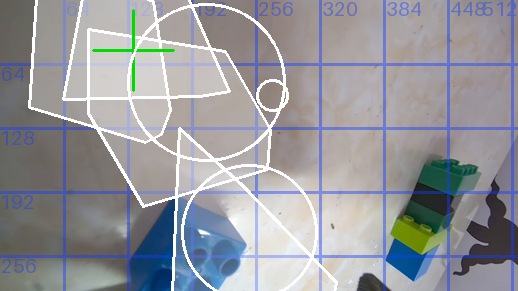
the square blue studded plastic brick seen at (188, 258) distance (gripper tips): 1.5 inches
